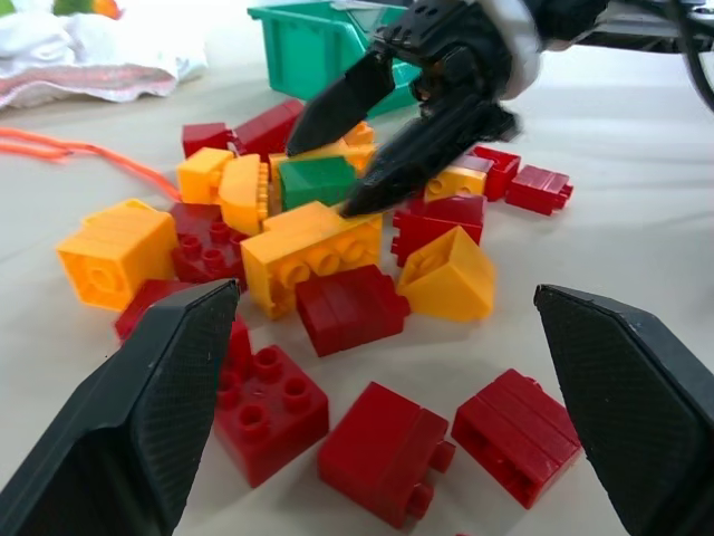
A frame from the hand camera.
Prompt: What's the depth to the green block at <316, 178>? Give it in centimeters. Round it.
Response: 23 centimeters.

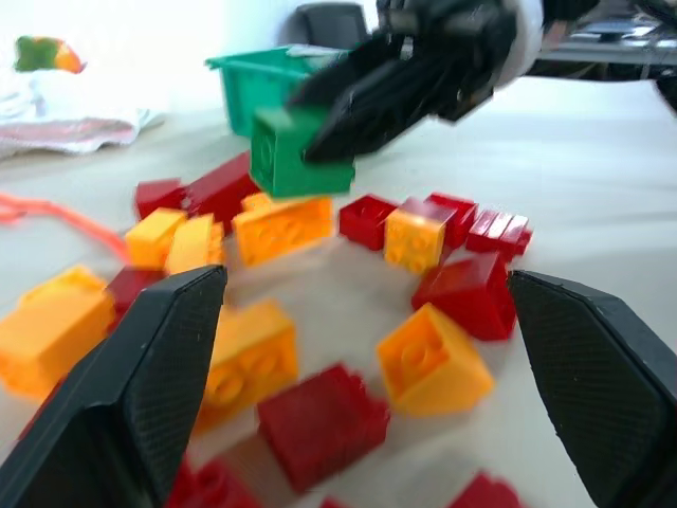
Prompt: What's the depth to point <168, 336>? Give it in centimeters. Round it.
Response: 7 centimeters.

